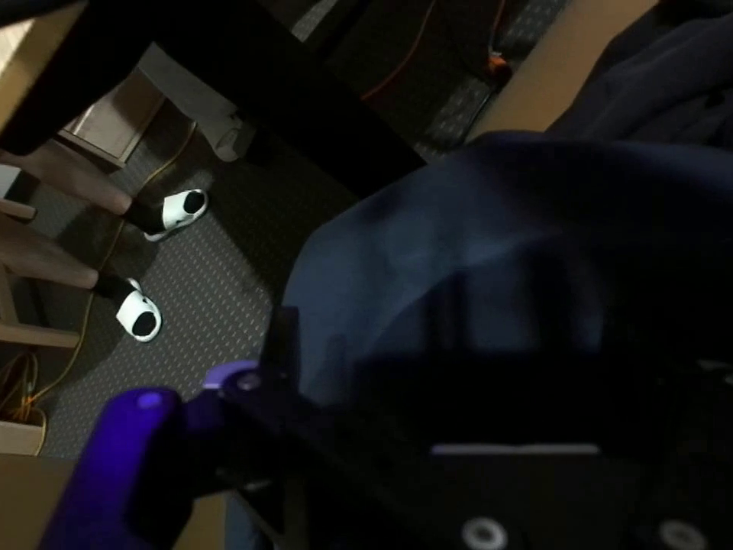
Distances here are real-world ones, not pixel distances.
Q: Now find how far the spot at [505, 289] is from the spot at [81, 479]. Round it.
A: 11cm
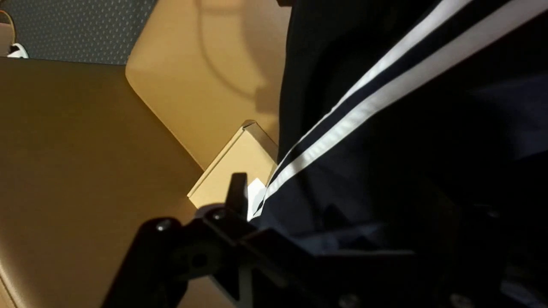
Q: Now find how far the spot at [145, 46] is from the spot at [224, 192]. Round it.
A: 26cm
